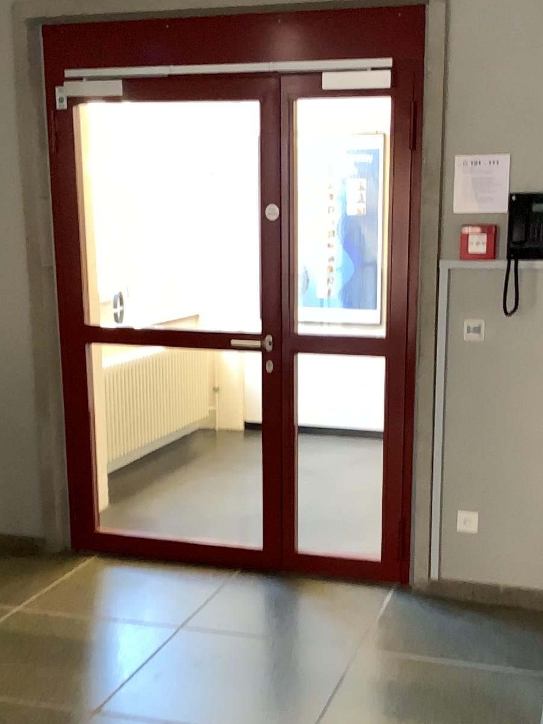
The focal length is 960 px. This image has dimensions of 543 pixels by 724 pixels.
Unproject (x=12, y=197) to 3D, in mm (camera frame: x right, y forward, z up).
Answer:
(-1160, 4457, 733)

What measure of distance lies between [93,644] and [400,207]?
2.09 m

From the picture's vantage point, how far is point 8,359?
4.59m

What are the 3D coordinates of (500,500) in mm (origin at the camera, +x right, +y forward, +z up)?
(942, 3894, -569)

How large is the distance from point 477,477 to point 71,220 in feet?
6.96

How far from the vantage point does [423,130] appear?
149 inches

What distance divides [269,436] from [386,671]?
3.98ft

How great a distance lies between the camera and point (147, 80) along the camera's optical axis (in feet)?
13.5

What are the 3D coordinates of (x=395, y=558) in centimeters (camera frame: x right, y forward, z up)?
(54, 413, -86)

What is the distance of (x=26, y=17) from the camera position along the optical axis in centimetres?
425

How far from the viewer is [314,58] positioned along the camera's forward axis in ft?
12.9

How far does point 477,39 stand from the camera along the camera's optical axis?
145 inches

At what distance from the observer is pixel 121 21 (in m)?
4.16

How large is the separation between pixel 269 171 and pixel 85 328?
3.71 feet

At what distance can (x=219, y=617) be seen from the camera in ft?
12.6

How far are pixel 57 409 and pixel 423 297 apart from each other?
5.95ft

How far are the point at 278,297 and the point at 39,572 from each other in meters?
1.66

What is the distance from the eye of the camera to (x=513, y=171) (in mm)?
3706
